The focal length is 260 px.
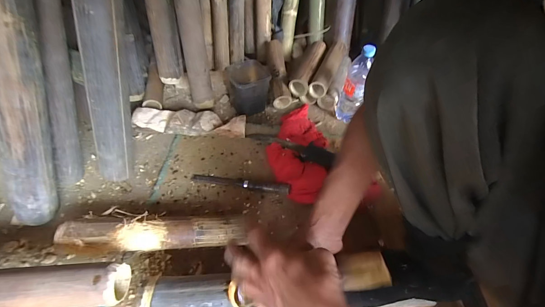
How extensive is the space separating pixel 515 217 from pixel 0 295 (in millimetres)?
638

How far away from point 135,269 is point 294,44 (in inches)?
33.72

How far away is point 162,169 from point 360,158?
48.8 cm

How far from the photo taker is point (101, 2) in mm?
420

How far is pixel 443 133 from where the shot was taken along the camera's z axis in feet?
0.647

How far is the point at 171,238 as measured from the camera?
49.6 cm

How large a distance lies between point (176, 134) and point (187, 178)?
14.3 centimetres

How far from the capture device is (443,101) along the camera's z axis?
0.187 metres

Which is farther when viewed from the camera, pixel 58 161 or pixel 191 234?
pixel 58 161

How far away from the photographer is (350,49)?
1.007m

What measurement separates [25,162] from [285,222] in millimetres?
490

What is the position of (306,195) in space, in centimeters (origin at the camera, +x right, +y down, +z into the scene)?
(8.0, 9.8, 61.5)

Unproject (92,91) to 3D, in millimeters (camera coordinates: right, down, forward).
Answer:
(-335, -115, 490)

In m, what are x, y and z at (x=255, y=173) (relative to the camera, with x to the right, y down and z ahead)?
(-0.044, 0.050, 0.664)

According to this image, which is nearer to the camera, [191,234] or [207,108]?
[191,234]

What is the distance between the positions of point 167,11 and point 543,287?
2.794 ft

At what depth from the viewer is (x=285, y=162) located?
2.141ft

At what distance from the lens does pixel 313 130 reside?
0.763 metres

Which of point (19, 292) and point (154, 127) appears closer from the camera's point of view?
point (19, 292)

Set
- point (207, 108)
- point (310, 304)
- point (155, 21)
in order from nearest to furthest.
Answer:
point (310, 304) → point (155, 21) → point (207, 108)

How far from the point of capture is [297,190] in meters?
0.618

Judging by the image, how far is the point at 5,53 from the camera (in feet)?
1.135

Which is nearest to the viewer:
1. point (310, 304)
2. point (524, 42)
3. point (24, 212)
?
point (524, 42)
